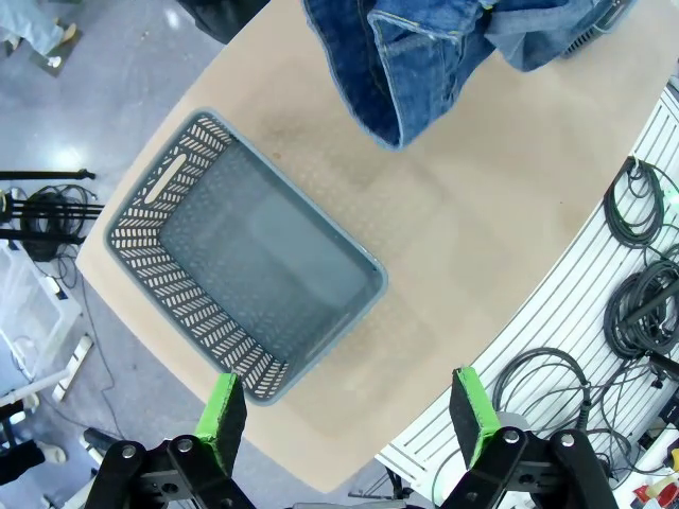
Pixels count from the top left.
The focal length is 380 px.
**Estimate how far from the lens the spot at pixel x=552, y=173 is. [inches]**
The depth is 19.5 in.

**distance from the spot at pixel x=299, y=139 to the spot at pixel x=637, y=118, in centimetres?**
Approximately 56.2 cm.

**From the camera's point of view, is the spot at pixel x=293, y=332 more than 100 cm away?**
No

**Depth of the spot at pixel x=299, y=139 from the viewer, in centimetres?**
It's roughly 52.3 cm from the lens.

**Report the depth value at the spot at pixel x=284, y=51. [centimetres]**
Roughly 51.5 cm.

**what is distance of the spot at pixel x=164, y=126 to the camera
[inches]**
Somewhere near 21.3 in.

